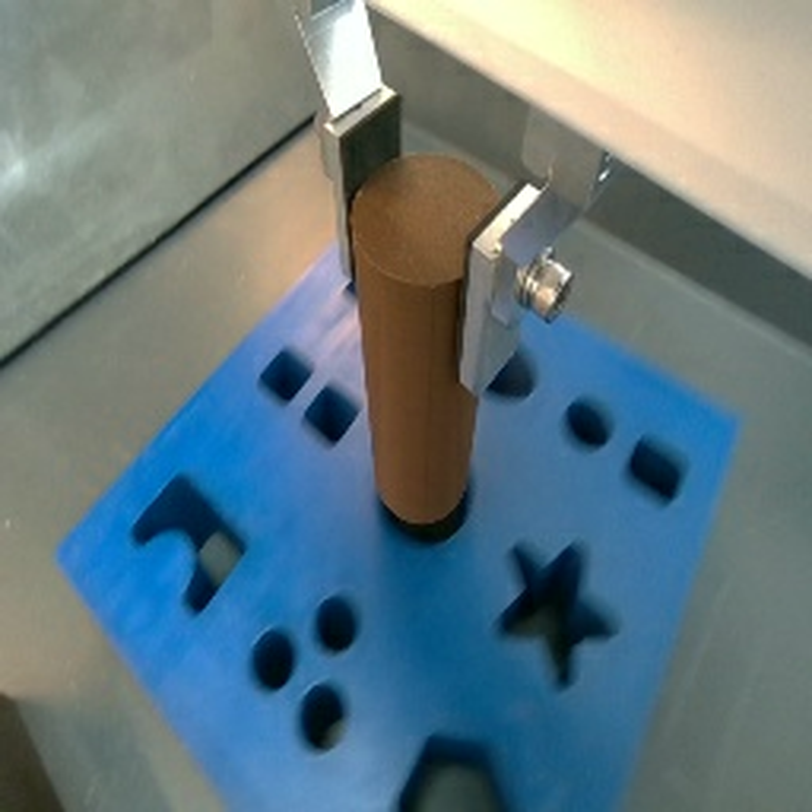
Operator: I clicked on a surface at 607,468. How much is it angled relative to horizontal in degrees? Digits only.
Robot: 1
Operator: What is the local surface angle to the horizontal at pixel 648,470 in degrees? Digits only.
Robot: 86
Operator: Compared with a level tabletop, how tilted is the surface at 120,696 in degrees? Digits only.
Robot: 0
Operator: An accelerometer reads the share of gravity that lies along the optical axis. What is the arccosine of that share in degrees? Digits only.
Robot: 37
